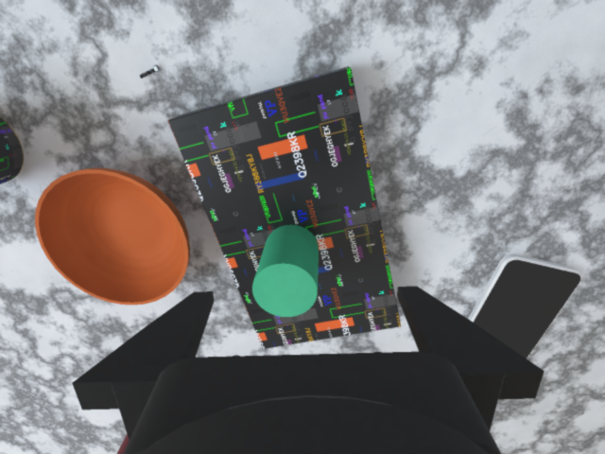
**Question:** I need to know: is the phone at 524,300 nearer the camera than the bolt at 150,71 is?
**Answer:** No.

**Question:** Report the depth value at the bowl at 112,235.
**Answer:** About 0.330 metres.

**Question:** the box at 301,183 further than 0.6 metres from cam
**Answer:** No.

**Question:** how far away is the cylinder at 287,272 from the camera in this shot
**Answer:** About 0.236 metres.

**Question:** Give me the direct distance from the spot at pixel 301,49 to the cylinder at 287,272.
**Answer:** About 0.160 metres.

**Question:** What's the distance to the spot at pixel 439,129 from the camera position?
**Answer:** About 0.276 metres.

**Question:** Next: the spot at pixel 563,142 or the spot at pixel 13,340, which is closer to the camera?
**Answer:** The spot at pixel 563,142.

